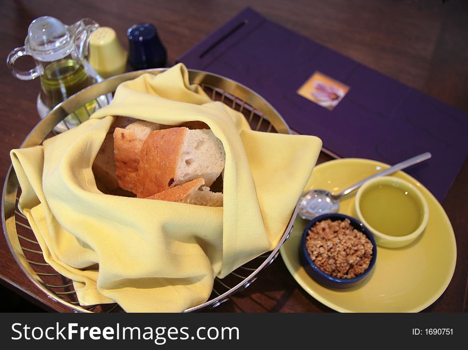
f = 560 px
nearer item, the bread slice at (178, 159) vs the yellow-green plate:
The bread slice.
sensor-to-point at (190, 58) distance:
648 mm.
the small yellow bowl at (392, 211) z-depth:
533 mm.
